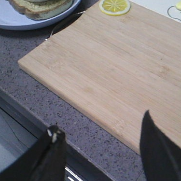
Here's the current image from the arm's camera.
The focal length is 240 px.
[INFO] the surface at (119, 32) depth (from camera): 0.398 meters
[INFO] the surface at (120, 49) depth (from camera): 0.375 meters
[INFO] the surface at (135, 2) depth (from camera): 0.443 meters
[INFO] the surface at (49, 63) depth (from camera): 0.361 meters
